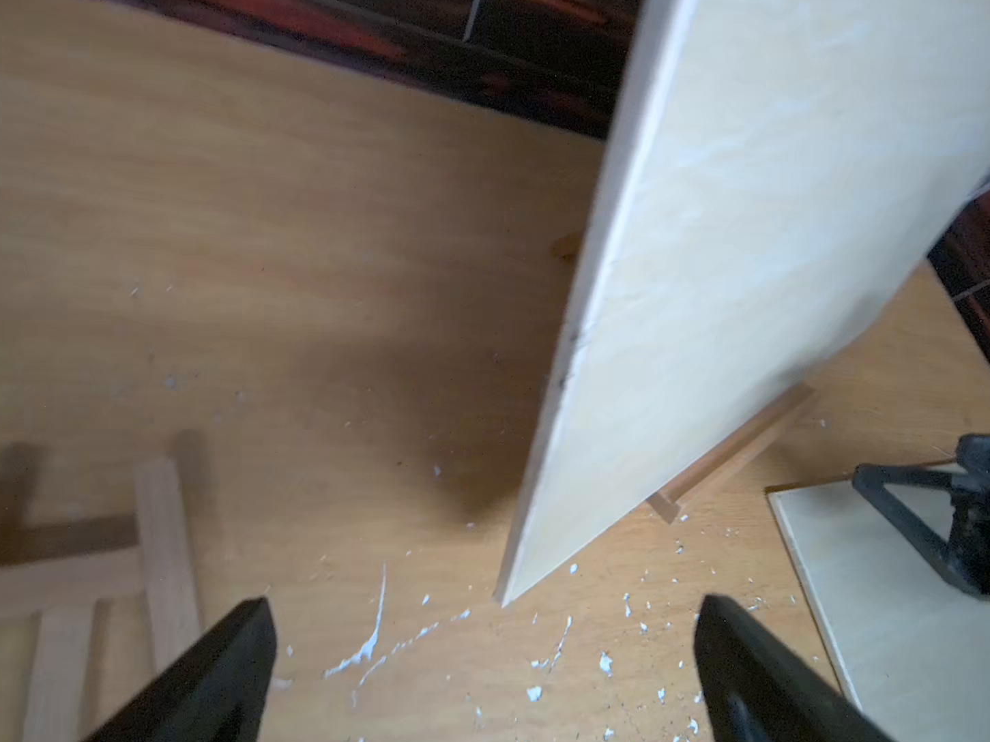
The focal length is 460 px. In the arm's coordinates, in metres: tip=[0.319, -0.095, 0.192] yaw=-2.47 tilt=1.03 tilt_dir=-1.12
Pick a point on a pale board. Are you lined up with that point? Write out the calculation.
Pale board: pixel (817, 117)
Where the gripper would land if lowered straight down: (358, 638)
Error right in the image: about 0.081 m
Error up in the image: about 0.116 m
Image right, in the arm's axes = (cos(yaw), sin(yaw)) = (cos(-2.47), sin(-2.47)) = (-0.783, -0.622)
Image up, in the arm's axes = (-sin(yaw), cos(yaw)) = (0.622, -0.783)
Move = error right * image right + error up * image up = 0.081 * (-0.783, -0.622) + 0.116 * (0.622, -0.783) = (0.009, -0.141) m
Goal = tip + move = (0.319, -0.095) + (0.009, -0.141) = (0.328, -0.236) m
Length of the move = sqrt(0.009^2 + (-0.141)^2) = 0.141 m
Lined up (within 0.02 m)? 0.141 >= 0.02, so no
